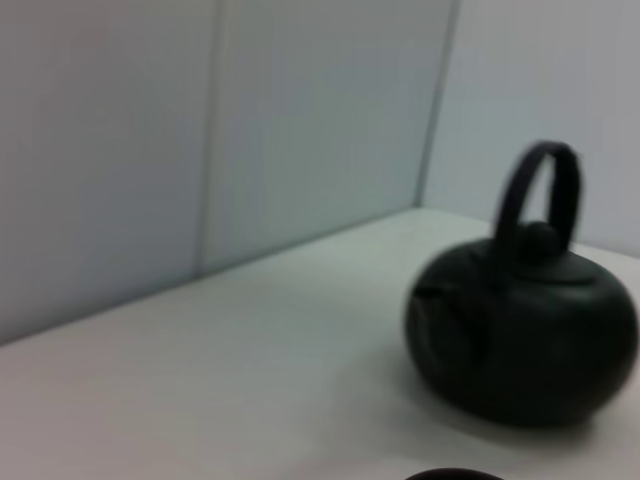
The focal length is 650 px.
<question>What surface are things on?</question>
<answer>They are on a plain, pale white flat surface.</answer>
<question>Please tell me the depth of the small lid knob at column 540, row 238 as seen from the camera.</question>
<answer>Around 14.5 inches.</answer>
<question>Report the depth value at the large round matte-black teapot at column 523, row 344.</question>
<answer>The camera is 13.2 inches from the large round matte-black teapot at column 523, row 344.</answer>
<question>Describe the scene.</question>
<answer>A round black teapot with an arched handle stands on the right of a white surface. Pale panels with visible seams rise behind it. Part of a dark rounded shape shows at the bottom edge, and the picture is somewhat blurry.</answer>
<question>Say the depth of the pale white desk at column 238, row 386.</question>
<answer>The pale white desk at column 238, row 386 sits about 14.9 inches away.</answer>
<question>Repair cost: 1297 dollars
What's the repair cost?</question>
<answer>1297 dollars</answer>
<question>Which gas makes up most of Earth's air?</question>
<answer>Nitrogen</answer>
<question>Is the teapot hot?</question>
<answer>Can't tell from a photo.</answer>
